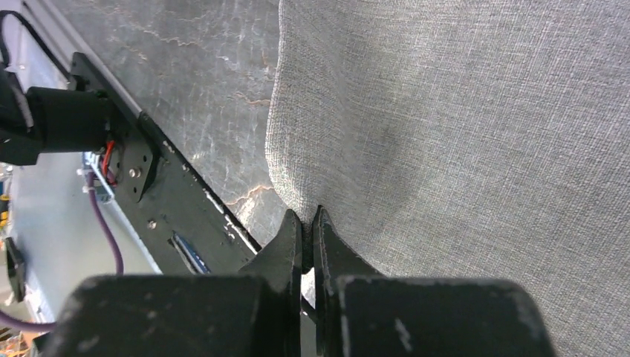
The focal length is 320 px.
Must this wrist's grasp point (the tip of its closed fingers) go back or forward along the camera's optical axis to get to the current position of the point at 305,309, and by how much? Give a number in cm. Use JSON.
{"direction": "back", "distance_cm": 5.2}

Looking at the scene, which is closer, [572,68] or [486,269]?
[572,68]

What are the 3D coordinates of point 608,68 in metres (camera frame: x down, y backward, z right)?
(-0.042, -0.121, 0.112)

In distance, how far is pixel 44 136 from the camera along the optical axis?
0.285 m

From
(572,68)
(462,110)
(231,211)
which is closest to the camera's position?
(572,68)

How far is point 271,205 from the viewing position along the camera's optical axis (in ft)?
0.752

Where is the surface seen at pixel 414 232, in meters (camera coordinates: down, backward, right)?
(0.028, -0.171, 0.054)

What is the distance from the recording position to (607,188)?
0.125 metres

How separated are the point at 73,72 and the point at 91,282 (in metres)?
0.452

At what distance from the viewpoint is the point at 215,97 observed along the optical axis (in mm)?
251

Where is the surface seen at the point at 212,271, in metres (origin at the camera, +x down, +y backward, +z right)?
(0.079, -0.276, -0.087)

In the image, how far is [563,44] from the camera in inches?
5.02

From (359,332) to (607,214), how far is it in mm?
146

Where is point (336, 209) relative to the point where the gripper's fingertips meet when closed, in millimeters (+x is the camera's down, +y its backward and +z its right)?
(-4, 7, 12)

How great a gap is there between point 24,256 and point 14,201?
11.0 centimetres

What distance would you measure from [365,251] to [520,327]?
16.1 centimetres

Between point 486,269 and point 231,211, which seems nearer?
point 486,269

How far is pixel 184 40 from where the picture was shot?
0.873 ft

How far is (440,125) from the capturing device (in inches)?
6.22

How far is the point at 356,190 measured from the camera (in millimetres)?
181

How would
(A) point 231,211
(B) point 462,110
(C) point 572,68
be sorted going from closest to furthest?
(C) point 572,68 → (B) point 462,110 → (A) point 231,211

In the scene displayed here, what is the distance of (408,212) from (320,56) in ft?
0.300

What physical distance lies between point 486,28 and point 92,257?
49.9 centimetres

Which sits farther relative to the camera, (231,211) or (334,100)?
(231,211)

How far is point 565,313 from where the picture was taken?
0.450ft

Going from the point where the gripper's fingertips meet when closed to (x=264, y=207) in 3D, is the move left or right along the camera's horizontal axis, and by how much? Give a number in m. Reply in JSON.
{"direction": "left", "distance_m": 0.034}

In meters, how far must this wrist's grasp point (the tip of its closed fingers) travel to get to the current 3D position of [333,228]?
0.033
